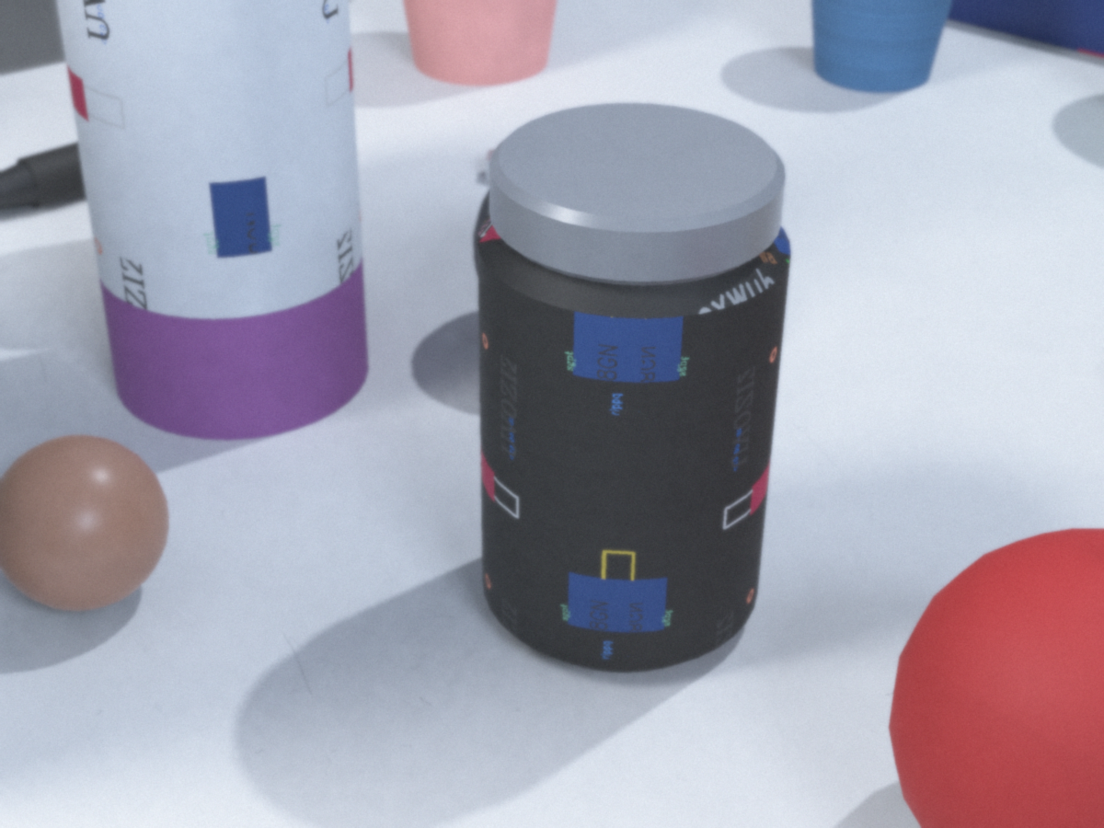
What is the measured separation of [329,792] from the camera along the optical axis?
0.369 meters

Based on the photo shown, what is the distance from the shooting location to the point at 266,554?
1.440ft

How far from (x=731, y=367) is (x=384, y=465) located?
0.146 m

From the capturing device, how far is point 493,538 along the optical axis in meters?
0.397

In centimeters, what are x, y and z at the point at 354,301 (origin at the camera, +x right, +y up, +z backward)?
(-5.7, 3.3, -48.9)

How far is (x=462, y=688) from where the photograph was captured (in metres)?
0.397

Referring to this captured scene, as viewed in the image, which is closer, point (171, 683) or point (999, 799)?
point (999, 799)

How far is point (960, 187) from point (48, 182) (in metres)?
0.331

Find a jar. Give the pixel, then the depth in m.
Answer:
[628, 380], 0.351 m

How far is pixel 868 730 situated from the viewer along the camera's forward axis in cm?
38.7

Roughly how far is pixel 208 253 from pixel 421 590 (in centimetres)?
10.7

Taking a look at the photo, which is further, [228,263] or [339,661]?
[228,263]

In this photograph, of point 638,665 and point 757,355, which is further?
point 638,665

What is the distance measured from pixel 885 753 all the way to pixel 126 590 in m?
0.183

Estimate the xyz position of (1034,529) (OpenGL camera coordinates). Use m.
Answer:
(0.129, -0.031, -0.452)

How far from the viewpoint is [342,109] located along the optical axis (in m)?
0.456

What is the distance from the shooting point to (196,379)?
472 millimetres

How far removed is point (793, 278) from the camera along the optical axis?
0.568 m
